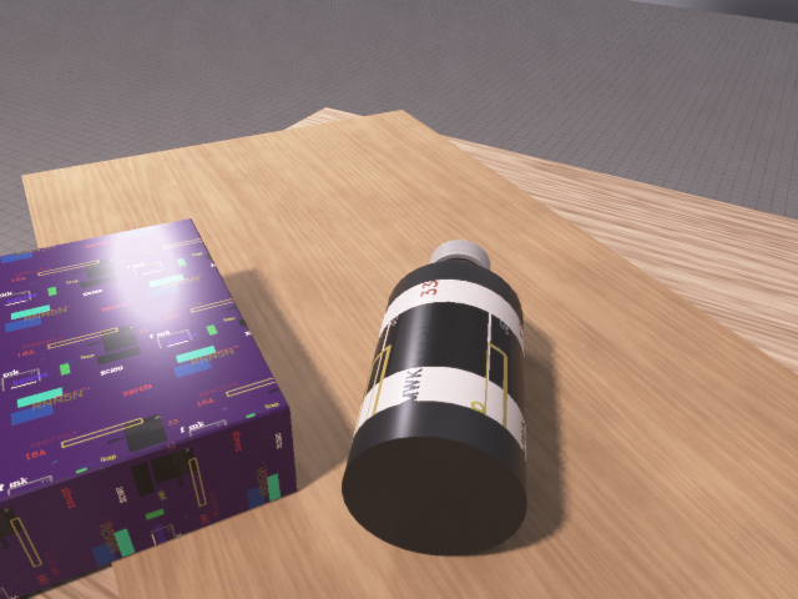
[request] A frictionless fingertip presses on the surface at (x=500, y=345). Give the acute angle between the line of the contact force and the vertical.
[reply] about 38°
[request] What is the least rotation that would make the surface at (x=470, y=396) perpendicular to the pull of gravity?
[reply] about 17°
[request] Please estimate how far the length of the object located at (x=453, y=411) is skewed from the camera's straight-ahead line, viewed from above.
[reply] about 7°
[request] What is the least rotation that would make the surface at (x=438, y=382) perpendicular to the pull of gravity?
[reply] about 5°
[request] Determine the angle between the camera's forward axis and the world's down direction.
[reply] about 54°
